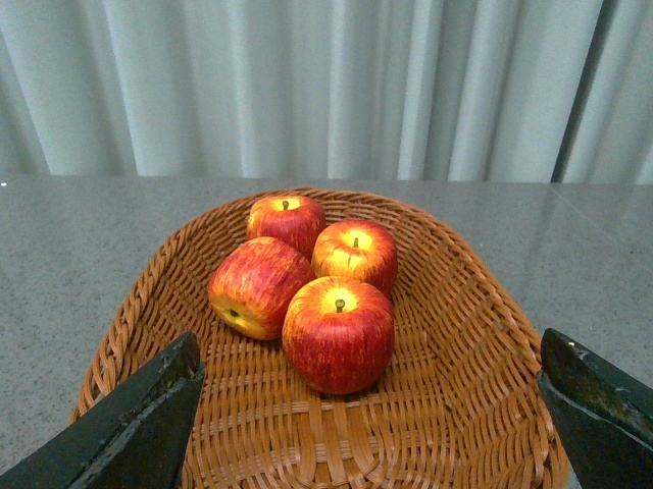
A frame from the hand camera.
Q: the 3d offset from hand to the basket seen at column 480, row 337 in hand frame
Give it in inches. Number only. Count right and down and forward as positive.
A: 3.4, 4.2, 4.5
